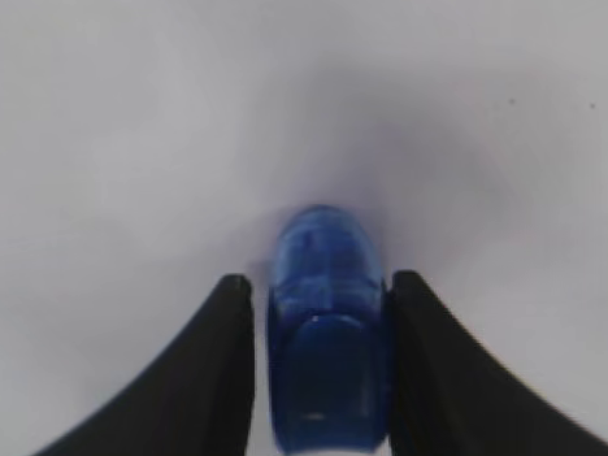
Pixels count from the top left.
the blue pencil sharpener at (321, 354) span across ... 0.7 inches.
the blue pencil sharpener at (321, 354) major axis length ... 1.7 inches.
